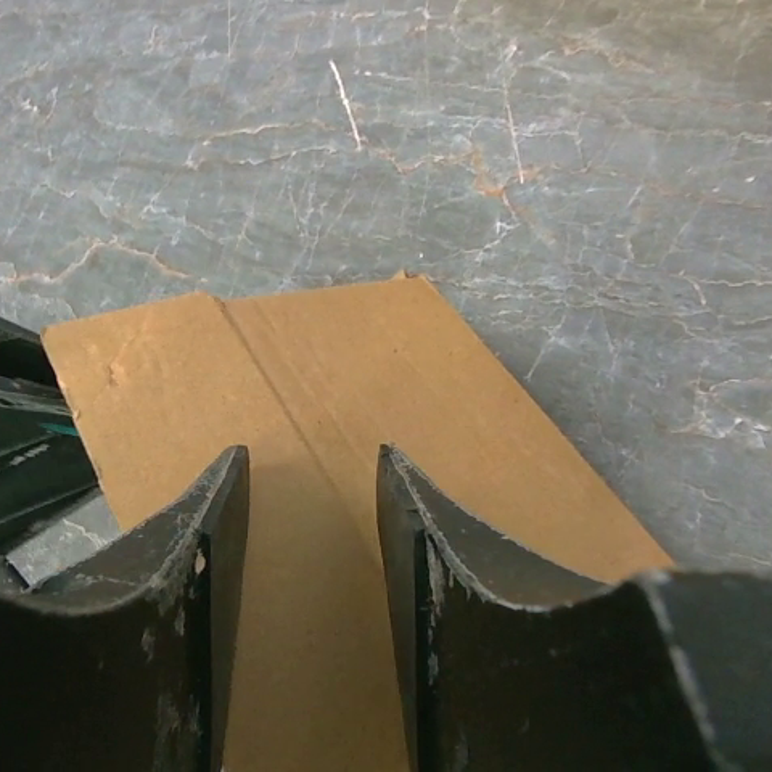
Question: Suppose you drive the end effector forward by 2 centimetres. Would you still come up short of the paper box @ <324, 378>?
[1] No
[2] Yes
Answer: [2]

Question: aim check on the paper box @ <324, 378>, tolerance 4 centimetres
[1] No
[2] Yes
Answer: [2]

